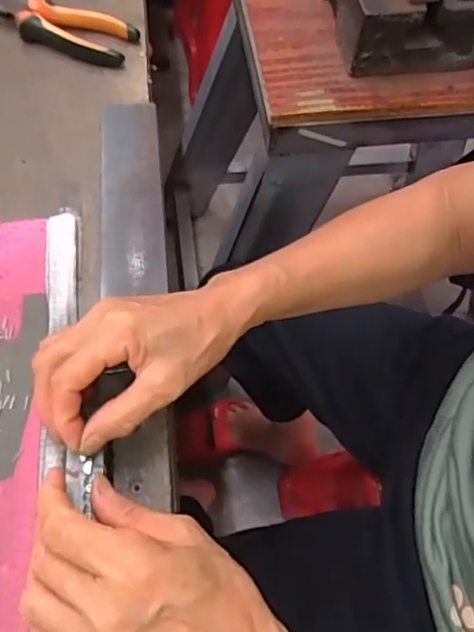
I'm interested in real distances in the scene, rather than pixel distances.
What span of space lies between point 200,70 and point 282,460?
36.83 inches

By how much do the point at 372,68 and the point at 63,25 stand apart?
319mm

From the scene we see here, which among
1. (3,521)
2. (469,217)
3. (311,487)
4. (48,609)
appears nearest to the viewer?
(48,609)

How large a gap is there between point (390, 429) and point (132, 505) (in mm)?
318

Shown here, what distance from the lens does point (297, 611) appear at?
503 mm

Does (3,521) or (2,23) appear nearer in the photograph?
(3,521)

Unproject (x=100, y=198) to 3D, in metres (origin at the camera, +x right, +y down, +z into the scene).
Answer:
(-0.111, -0.097, 0.452)

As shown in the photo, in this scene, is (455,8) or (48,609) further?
(455,8)

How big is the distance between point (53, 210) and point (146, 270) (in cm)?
10.2

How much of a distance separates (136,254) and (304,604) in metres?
0.316

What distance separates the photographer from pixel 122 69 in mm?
515

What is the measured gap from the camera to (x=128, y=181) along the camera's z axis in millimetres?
460

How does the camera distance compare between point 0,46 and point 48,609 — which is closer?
point 48,609

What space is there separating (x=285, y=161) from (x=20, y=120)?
281 mm

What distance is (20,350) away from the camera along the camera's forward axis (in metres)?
0.389

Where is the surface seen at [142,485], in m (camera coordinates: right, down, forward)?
(-0.059, 0.102, 0.374)

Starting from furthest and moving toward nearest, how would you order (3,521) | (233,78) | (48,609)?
1. (233,78)
2. (3,521)
3. (48,609)

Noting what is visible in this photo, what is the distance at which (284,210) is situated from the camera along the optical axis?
698 mm

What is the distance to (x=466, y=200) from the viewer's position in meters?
0.390

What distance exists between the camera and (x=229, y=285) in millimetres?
365

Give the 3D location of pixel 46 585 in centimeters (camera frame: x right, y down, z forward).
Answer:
(-9.2, 12.7, 29.8)

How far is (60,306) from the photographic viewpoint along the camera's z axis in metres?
0.406

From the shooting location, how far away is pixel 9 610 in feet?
1.101
